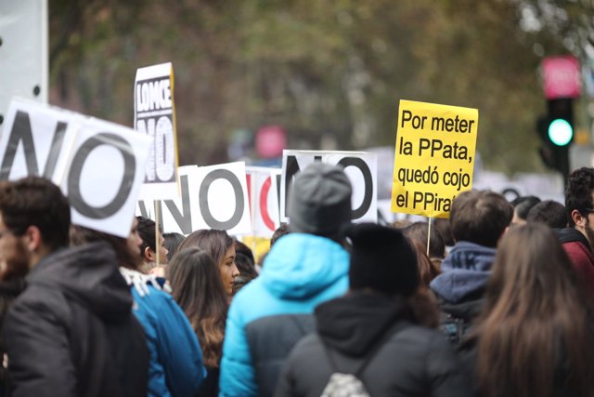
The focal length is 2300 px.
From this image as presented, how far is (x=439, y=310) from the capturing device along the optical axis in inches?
369

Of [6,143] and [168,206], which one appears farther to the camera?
[168,206]

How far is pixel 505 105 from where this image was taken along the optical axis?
53.0 metres

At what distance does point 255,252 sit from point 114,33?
22863 mm

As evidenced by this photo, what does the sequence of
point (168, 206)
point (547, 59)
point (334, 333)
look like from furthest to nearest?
point (547, 59) → point (168, 206) → point (334, 333)

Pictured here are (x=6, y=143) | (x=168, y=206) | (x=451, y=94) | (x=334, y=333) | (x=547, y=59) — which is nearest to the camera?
(x=334, y=333)

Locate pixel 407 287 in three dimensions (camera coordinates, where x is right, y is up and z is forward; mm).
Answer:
(402, -323, 8344)

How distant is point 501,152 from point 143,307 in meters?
62.4

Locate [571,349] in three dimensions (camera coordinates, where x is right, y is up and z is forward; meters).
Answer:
(1.02, -0.56, 8.54)

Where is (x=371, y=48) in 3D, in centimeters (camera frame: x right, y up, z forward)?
(225, 450, 6919)

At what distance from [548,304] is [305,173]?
1346mm

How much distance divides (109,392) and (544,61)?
117 ft

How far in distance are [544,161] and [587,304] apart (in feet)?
70.2

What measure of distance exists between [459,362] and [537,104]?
144 feet

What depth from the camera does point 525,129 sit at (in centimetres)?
6531

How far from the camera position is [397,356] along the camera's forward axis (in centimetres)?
802

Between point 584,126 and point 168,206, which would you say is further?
point 584,126

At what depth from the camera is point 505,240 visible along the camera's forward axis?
29.2ft

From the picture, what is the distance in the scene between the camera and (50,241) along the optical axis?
8891 millimetres

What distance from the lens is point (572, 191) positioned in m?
14.2

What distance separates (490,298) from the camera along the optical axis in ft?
29.1

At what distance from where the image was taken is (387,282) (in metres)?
8.25
